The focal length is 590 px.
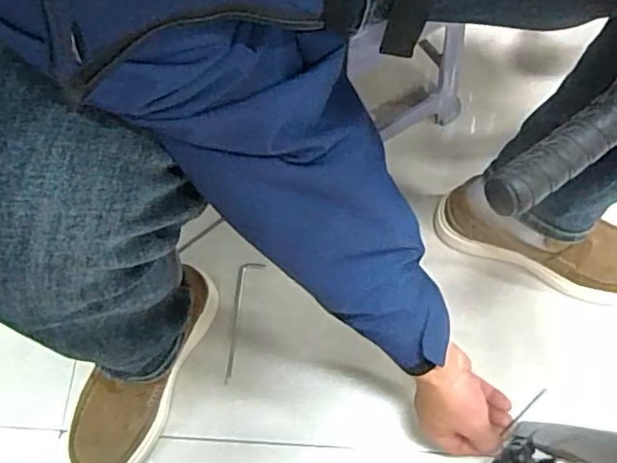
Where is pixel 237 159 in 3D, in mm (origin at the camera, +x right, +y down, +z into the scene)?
(-41, -43, 347)

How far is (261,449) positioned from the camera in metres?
0.725

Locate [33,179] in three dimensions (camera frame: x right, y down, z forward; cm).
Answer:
(-12.8, -2.4, 27.4)

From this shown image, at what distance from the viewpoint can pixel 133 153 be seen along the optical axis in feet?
1.018

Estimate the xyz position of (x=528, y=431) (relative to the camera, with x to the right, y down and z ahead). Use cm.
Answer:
(22.7, 20.6, 60.9)

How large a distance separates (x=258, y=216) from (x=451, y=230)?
459mm

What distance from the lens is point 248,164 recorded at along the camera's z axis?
1.159 feet

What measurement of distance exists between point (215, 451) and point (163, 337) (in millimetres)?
234

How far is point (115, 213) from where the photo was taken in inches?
11.68

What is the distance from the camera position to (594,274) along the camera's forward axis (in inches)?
28.28

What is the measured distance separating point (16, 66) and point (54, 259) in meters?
0.101

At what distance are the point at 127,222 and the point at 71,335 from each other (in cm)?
15.0

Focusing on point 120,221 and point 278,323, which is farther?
point 278,323

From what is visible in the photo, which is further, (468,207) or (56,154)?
(468,207)

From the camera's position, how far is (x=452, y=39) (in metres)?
0.738

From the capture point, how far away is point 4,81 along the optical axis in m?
0.294

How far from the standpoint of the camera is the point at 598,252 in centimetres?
72.6

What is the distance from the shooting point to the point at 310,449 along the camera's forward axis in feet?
2.392

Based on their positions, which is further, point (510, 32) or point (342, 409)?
point (510, 32)

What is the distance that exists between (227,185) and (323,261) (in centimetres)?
10.4

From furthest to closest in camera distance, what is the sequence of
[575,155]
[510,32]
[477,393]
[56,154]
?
[510,32] > [477,393] > [575,155] > [56,154]

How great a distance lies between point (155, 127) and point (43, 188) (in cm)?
7.1

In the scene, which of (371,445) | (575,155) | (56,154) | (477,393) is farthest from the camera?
(371,445)
